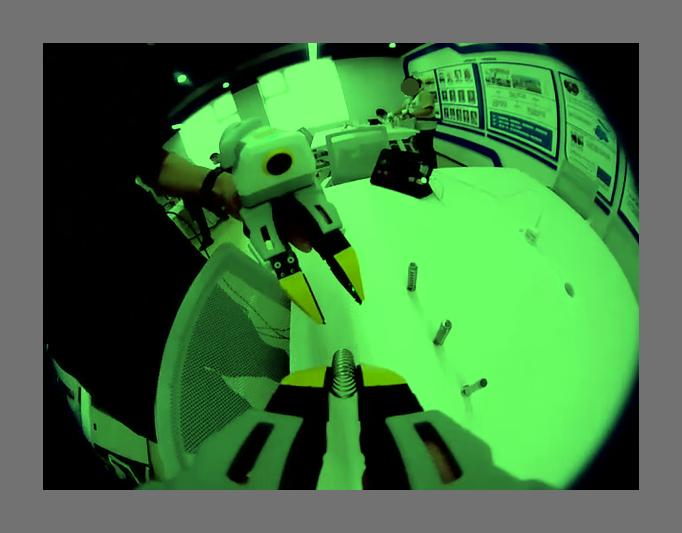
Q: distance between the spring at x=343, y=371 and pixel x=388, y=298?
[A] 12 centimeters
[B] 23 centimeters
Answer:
[B]
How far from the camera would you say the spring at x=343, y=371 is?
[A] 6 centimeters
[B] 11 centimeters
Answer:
[B]
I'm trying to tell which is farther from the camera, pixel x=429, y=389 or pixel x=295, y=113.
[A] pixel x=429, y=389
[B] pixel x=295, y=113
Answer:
[B]
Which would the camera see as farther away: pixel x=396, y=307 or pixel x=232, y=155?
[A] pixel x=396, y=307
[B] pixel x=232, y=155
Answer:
[A]
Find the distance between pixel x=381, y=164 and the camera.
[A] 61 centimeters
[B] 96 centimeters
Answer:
[A]
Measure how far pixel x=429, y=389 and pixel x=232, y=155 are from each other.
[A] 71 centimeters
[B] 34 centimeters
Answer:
[B]
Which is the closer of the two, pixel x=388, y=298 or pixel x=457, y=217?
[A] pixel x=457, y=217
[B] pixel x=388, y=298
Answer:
[B]
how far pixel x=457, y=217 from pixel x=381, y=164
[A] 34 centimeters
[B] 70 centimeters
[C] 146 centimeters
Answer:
[A]
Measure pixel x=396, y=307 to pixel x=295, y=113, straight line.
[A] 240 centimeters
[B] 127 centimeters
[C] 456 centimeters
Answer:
[C]
